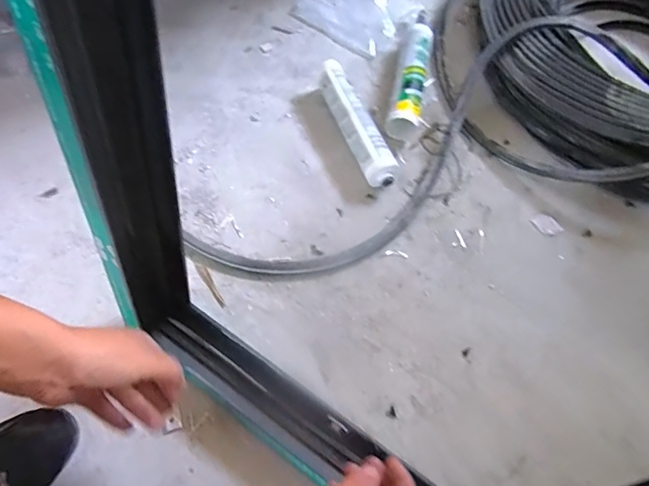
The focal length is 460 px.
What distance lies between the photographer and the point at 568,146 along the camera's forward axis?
69.2 centimetres

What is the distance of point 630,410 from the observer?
0.542 meters

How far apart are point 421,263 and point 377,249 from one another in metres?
0.063

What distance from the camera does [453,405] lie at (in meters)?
0.545

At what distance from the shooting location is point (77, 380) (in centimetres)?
32.7

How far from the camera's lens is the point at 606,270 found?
620 mm

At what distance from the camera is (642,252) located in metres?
0.637

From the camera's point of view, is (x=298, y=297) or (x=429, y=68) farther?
(x=429, y=68)

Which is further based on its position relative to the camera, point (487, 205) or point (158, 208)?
point (487, 205)

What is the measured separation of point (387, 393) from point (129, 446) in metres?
0.297

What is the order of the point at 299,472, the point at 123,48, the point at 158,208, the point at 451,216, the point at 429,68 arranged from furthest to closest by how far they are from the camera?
the point at 429,68, the point at 451,216, the point at 299,472, the point at 158,208, the point at 123,48

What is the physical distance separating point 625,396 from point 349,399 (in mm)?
329

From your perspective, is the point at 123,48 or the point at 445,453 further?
the point at 445,453

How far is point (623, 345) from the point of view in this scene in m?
0.575

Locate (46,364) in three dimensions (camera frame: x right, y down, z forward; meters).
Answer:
(-0.190, 0.083, 0.315)

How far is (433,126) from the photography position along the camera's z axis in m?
0.740

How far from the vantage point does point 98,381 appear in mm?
336

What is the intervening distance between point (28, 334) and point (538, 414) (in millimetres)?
527

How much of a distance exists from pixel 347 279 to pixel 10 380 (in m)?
0.387

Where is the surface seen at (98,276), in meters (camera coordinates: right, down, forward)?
(-0.291, 0.043, 0.595)

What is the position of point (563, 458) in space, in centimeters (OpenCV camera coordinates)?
(27.0, 24.4, 52.2)

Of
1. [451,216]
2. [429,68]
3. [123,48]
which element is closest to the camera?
[123,48]

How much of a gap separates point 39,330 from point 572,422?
0.555 meters
